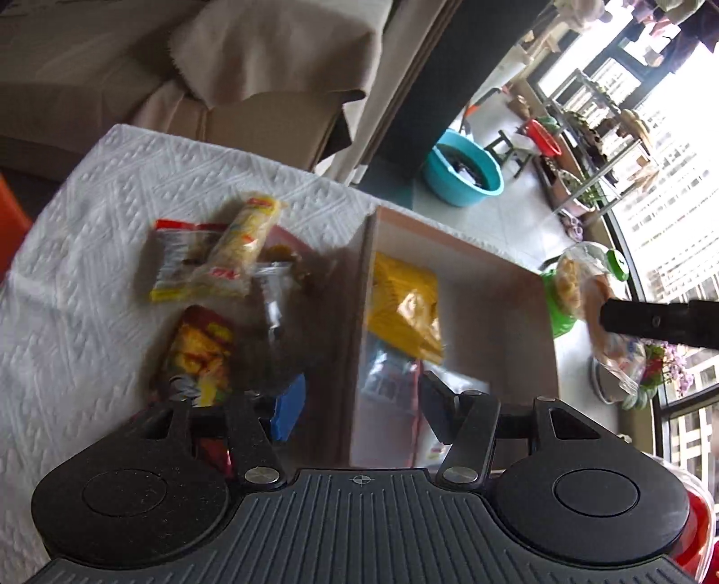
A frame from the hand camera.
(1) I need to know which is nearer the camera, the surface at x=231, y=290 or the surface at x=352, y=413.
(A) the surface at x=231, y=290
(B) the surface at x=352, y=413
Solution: B
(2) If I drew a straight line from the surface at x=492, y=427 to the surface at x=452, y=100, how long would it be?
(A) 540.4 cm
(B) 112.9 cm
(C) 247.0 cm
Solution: B
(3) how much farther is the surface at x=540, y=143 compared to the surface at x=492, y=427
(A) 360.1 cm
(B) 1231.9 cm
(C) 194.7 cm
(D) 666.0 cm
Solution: C
